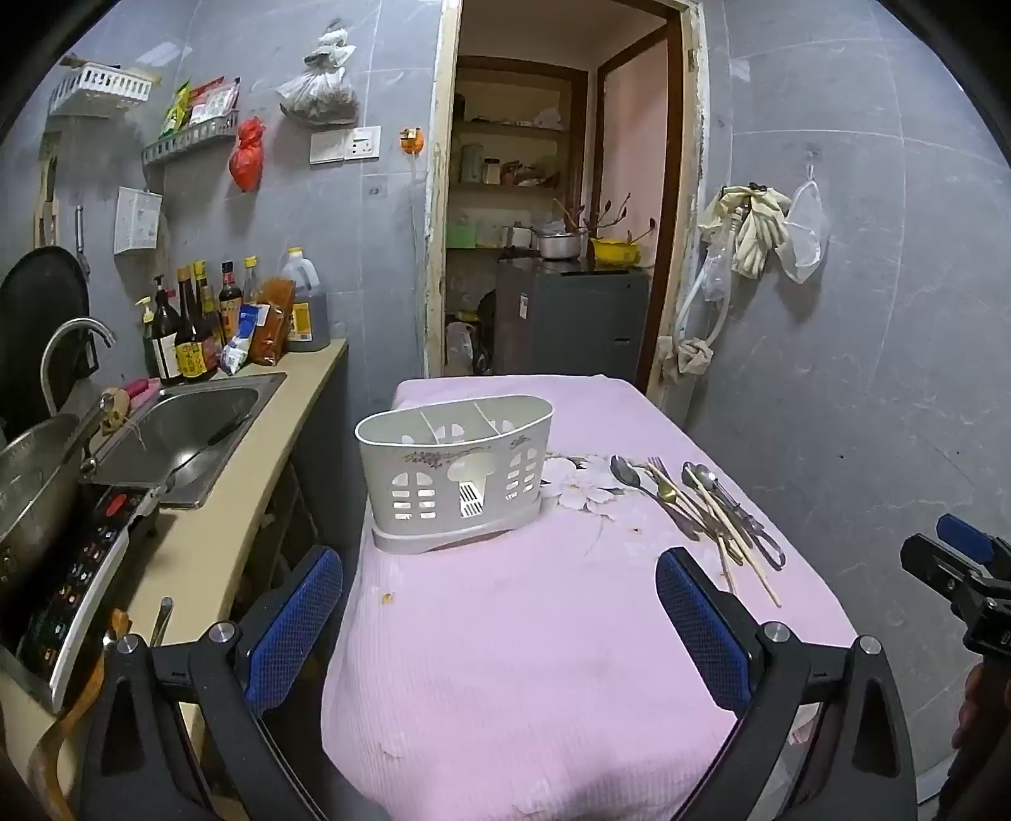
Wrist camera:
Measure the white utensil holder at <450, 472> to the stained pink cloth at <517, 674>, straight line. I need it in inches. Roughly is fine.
Roughly 7 in.
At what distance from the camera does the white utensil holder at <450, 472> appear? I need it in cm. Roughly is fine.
Roughly 33 cm.
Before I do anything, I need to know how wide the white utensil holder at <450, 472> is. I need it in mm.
Roughly 173 mm.
